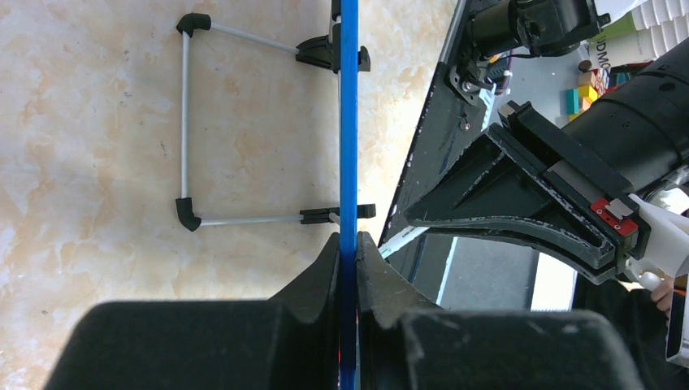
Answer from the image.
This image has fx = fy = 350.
In this image, the depth of the spot at [288, 187] is roughly 31.2 cm.
From where the picture was taken, the spot at [22, 236] is about 20.1 cm away.
The distance from the camera to the spot at [374, 183] comes out to 38.1 cm.
A string stretched from the spot at [255, 203] to the spot at [359, 188] would measure 11.7 cm.
The range from the camera to the spot at [255, 203] is 29.2 cm.
From the lens, the spot at [508, 75] is about 55.1 cm away.
Of the two, the spot at [228, 270] and the spot at [359, 188], the one nearest the camera is the spot at [228, 270].
